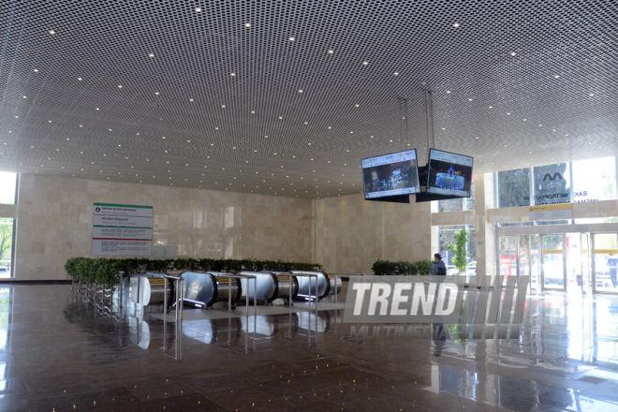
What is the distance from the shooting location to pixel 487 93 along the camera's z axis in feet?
31.9

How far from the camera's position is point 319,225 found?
96.4ft

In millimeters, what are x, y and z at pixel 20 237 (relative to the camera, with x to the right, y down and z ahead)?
(-13143, 1427, 20594)

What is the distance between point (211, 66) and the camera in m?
8.20

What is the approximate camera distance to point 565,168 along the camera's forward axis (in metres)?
19.0

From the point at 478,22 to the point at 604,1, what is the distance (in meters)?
1.55

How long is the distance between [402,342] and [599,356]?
9.09 feet

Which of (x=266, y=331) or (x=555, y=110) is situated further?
(x=555, y=110)

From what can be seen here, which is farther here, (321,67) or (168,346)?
(321,67)

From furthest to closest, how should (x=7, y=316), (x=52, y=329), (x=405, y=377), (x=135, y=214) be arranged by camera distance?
(x=135, y=214), (x=7, y=316), (x=52, y=329), (x=405, y=377)

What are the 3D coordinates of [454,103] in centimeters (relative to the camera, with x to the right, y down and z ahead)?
(336, -236, 1044)

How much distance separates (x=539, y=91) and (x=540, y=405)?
735 cm

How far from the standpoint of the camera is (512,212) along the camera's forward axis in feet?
65.3

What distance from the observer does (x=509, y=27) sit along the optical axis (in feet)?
22.2

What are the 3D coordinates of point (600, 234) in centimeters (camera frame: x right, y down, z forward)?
(1150, 113, 1784)

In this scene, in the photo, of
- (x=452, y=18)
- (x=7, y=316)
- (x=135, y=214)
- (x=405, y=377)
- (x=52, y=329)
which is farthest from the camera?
(x=135, y=214)

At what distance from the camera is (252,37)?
7078 millimetres

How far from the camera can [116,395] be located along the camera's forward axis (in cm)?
439

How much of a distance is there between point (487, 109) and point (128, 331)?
9.18 metres

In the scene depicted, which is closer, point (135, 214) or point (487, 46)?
point (487, 46)

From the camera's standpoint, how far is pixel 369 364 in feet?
18.9

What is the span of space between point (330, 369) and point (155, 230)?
66.4ft

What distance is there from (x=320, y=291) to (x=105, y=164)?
10722mm
